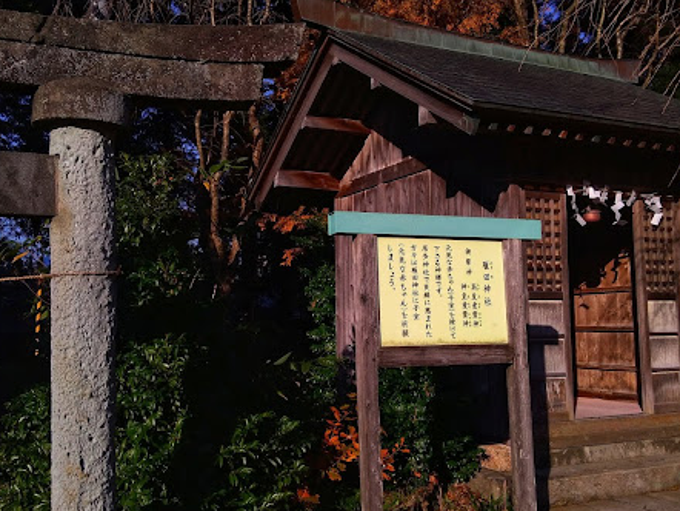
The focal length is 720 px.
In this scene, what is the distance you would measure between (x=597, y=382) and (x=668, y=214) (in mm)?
3333

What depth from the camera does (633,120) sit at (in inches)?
273

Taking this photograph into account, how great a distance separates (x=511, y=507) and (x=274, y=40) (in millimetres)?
4659

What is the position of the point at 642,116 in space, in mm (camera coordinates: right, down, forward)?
(3031, -1397, 7356)

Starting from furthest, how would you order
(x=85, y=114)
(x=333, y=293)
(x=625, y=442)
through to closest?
(x=333, y=293)
(x=625, y=442)
(x=85, y=114)

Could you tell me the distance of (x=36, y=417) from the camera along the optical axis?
15.7 feet

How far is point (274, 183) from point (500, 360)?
15.8 feet

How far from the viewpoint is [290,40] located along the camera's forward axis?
414cm

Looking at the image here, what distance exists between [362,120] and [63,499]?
6552mm

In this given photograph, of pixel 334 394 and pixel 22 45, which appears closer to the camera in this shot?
pixel 22 45

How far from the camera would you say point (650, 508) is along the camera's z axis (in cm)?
677

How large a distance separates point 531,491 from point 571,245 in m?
6.77

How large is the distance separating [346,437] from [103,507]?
314cm

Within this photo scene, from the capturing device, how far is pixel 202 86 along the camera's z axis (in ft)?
13.3

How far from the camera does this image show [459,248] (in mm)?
5474

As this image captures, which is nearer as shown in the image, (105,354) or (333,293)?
(105,354)

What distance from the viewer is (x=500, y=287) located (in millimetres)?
5595

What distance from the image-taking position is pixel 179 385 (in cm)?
474

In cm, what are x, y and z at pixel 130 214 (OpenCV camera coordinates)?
(-171, -33, 584)

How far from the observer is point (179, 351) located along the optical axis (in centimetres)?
484

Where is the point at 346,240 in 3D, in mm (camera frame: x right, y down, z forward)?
(94, -202, 10054)

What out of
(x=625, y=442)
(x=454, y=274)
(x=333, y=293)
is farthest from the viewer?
(x=333, y=293)

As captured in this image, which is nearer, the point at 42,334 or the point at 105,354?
the point at 105,354
